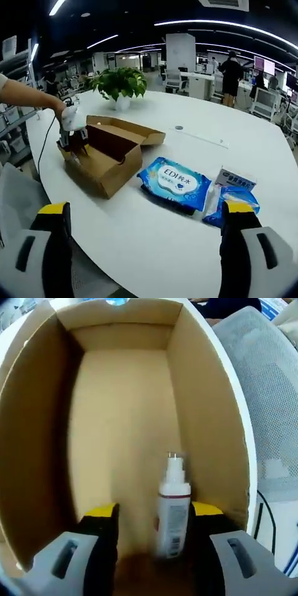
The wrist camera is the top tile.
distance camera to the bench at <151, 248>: 0.22 metres
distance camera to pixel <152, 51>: 4.74 metres
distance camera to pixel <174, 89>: 3.30 metres
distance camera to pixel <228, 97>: 2.19 metres
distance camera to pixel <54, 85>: 3.60 metres
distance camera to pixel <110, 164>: 0.43 metres
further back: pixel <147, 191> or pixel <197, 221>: pixel <147, 191>
